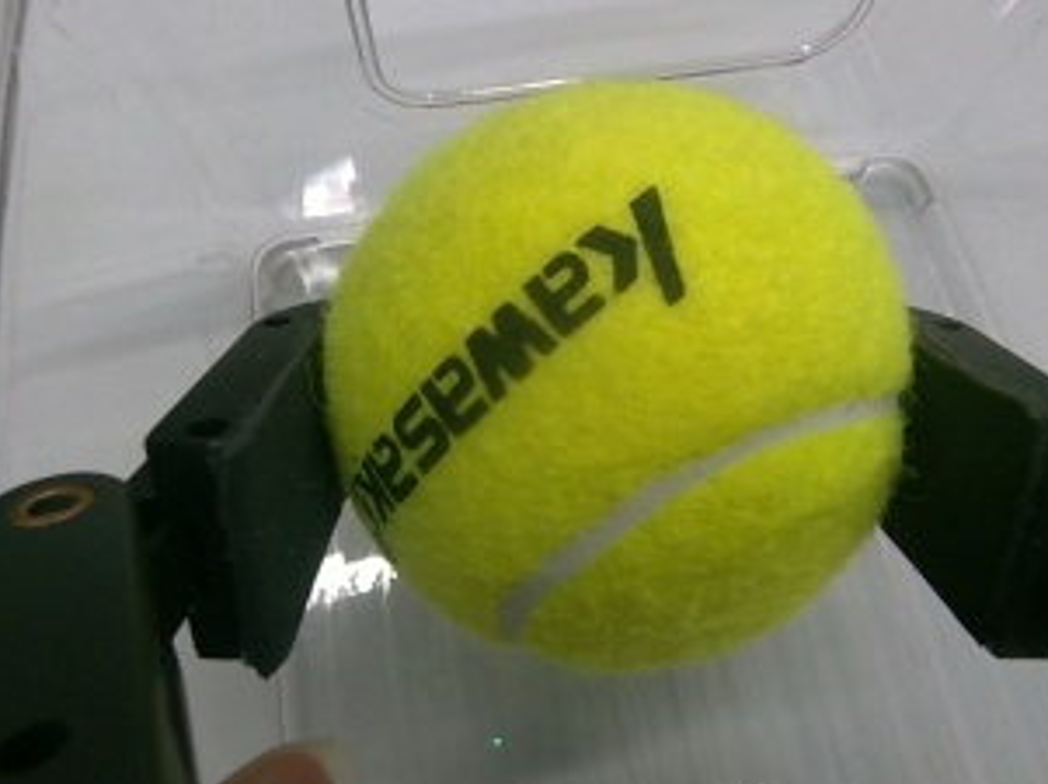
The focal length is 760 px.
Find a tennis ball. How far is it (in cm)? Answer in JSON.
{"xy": [618, 360], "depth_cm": 7.2}
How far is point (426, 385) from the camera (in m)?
0.080
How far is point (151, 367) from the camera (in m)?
0.151
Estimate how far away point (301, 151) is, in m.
0.170
